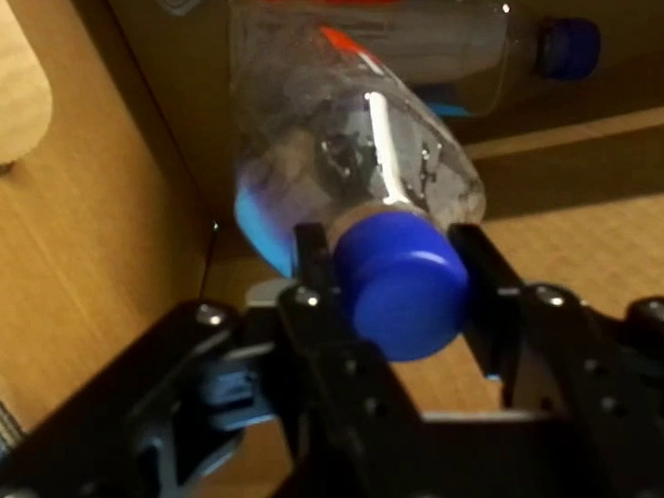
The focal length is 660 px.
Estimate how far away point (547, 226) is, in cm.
24.7
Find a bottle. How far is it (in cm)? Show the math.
Location: (355, 166)
Endpoints: (277, 270), (431, 112)
Size in the image = sqrt((431 - 277)**2 + (270 - 112)**2) = 221 px
Real size ~ 6.6 cm
Distance = focal length * real size / size in the image = 660 * 6.6 / 221 = 19.7 cm
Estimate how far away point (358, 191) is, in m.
0.17
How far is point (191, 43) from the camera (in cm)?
35.7
